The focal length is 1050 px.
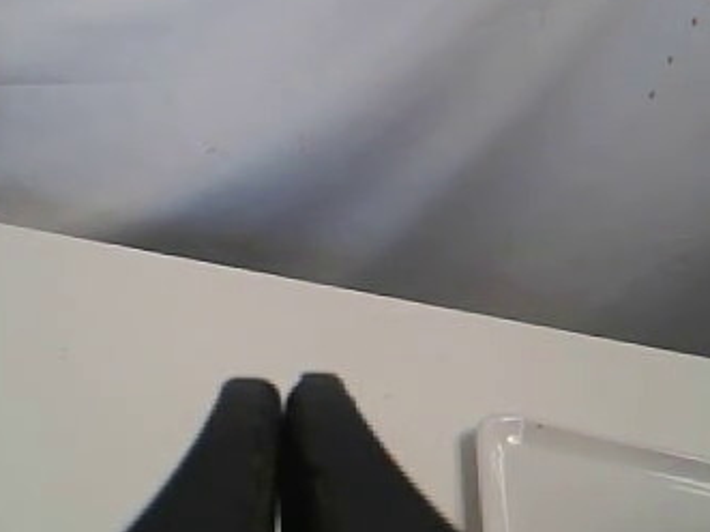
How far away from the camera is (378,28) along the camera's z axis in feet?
2.80

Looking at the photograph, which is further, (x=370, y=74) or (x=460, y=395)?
(x=370, y=74)

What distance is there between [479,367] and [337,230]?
0.902ft

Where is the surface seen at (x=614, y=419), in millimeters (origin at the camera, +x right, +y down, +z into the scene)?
(156, 92, 661)

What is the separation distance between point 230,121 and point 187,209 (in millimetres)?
88

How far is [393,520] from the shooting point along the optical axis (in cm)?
8.6

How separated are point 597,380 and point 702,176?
30.9cm

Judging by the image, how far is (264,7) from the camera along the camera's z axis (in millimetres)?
838

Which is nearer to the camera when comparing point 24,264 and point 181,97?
point 24,264

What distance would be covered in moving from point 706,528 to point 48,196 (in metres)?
0.58

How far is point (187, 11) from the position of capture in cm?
83.6

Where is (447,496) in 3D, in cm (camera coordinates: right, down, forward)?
(4.6, 11.7, 55.0)

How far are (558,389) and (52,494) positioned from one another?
1.091 ft

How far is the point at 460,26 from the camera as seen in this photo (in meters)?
0.86

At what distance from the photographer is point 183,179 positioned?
2.928 feet

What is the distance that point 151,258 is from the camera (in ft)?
2.38

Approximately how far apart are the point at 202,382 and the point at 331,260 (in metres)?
0.35

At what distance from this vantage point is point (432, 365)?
2.199 ft

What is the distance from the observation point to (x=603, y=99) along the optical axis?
89.9cm

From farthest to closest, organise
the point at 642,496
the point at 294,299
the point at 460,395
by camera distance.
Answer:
the point at 294,299
the point at 460,395
the point at 642,496

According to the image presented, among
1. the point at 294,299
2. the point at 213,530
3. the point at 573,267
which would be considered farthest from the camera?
the point at 573,267

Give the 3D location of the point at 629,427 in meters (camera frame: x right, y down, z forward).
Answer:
(0.163, 0.096, 0.654)

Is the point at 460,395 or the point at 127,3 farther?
the point at 127,3
